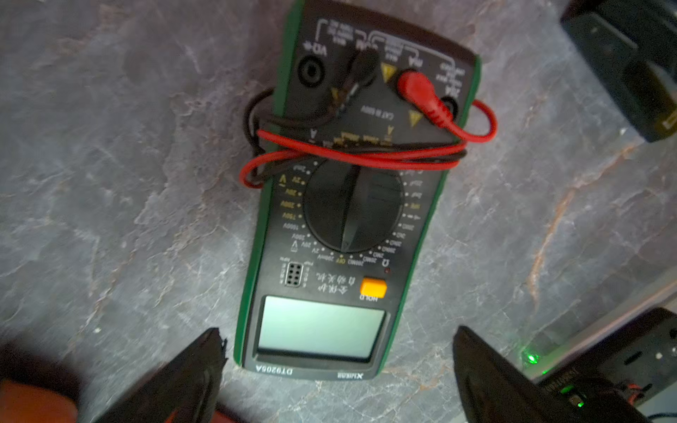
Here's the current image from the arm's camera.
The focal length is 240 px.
- the spot at (228, 17)–the green-edged multimeter at (340, 220) distance: 104 mm.
- spatial distance the spot at (527, 366) to the spot at (467, 405): 171 mm.
- range offset the spot at (91, 359) behind the green-edged multimeter at (340, 220): 39 mm.
- farther from lens, the spot at (467, 405) or the spot at (228, 17): The spot at (228, 17).
- the spot at (527, 366) range from camera: 198 mm.
- the spot at (574, 403) distance from lens: 179 mm.
- sensor-to-spot at (391, 80) distance: 91 mm.
- sensor-to-spot at (197, 368) distance: 78 mm.
